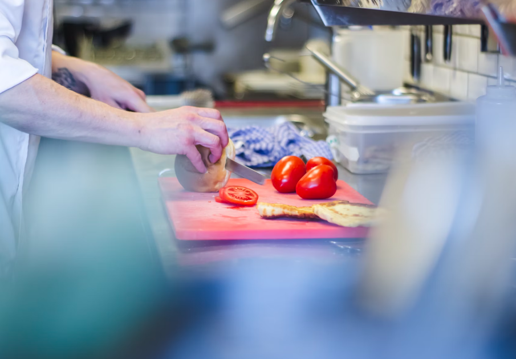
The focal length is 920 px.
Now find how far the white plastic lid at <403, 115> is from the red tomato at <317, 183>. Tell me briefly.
Approximately 0.34 m.

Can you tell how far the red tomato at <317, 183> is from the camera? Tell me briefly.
Roughly 1.68 m.

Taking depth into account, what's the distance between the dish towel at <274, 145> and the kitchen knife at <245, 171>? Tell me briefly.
approx 0.26 m

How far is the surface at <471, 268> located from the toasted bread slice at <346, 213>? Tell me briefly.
About 0.28 m, straight-line.

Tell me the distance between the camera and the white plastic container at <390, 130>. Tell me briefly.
Estimated at 1.90 m.

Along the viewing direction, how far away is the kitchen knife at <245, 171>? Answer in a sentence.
I'd say 1.77 m.

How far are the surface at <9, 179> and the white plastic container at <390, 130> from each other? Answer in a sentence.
My estimate is 0.76 m.

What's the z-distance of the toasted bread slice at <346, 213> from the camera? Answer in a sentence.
The camera is 1.55 m from the toasted bread slice at <346, 213>.

